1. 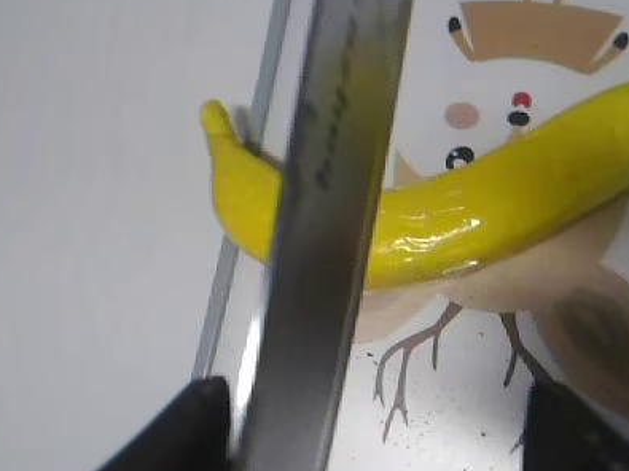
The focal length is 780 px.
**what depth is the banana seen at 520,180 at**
25.1 cm.

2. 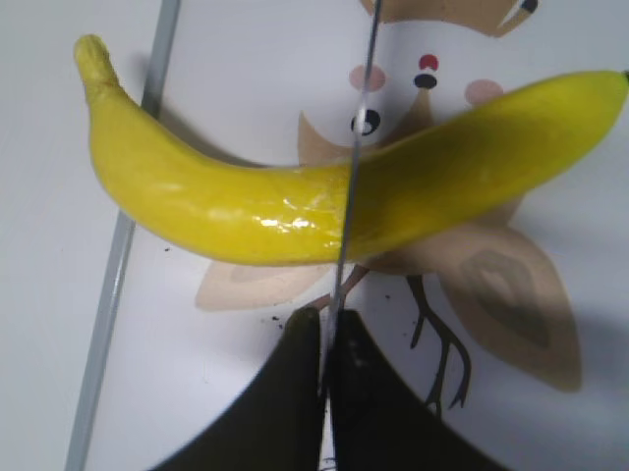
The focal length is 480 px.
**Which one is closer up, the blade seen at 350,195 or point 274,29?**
The blade seen at 350,195.

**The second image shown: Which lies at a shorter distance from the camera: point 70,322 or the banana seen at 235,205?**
The banana seen at 235,205.

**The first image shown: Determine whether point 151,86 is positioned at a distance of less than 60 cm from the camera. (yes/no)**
Yes.

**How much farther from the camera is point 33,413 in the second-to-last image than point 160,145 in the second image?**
20.1 cm.

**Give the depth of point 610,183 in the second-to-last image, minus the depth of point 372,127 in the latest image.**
8.2 cm.

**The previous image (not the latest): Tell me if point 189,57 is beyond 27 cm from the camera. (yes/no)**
Yes.

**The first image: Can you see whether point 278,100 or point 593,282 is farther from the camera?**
Point 278,100.

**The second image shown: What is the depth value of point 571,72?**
16.0 cm.

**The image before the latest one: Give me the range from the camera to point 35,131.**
36.2 cm.

